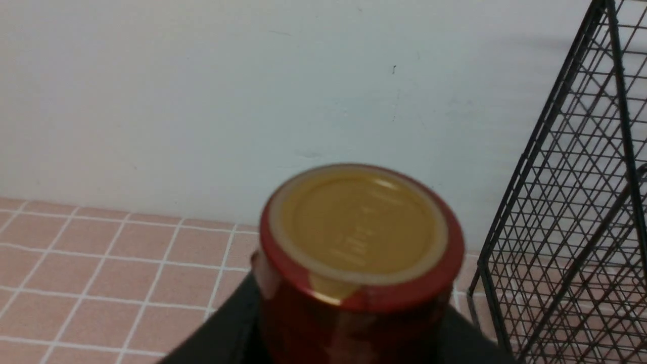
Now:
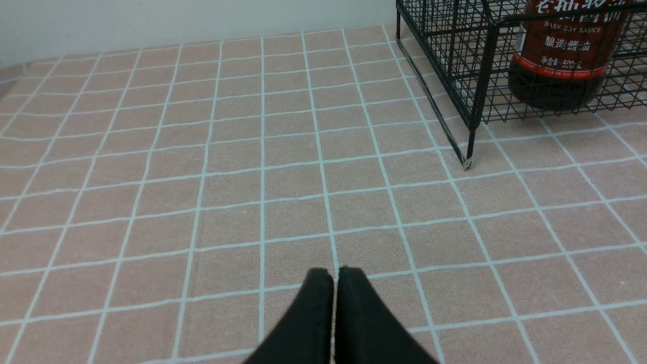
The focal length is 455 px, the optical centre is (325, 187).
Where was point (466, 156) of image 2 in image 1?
out of view
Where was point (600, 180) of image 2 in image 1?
out of view
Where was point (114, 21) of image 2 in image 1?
[100, 181]
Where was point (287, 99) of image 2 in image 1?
out of view
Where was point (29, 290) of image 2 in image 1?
out of view
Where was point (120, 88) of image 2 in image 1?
[74, 295]
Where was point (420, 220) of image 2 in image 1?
out of view
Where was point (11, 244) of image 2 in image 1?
out of view
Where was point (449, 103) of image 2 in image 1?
out of view
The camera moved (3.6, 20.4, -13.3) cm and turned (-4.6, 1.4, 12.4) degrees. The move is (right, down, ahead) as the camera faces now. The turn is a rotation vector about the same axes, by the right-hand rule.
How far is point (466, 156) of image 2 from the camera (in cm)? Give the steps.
Same point in image 1: out of view, so can't triangulate
Depth ~ 37.3 cm
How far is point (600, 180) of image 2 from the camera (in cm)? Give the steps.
Same point in image 1: out of view, so can't triangulate
Depth ~ 34.8 cm
